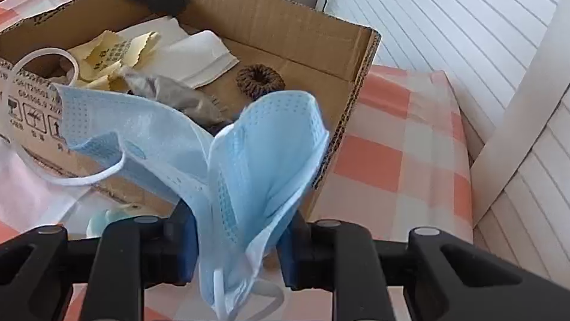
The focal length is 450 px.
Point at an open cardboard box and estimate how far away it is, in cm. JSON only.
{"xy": [344, 53], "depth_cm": 44.2}
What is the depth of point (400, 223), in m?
0.314
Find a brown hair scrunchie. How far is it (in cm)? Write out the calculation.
Location: (258, 81)
Endpoints: (237, 87), (278, 73)
Size in the image = √((278 - 237)² + (87 - 73)²) = 43 px
Real size ≈ 4.1 cm
Depth = focal length · real size / size in the image = 450 · 4.1 / 43 = 42.9 cm
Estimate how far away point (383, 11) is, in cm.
74.4
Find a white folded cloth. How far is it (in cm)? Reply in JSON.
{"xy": [203, 50], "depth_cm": 41.8}
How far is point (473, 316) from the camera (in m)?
0.060
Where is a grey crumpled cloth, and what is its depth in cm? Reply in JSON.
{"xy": [176, 92], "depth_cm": 31.5}
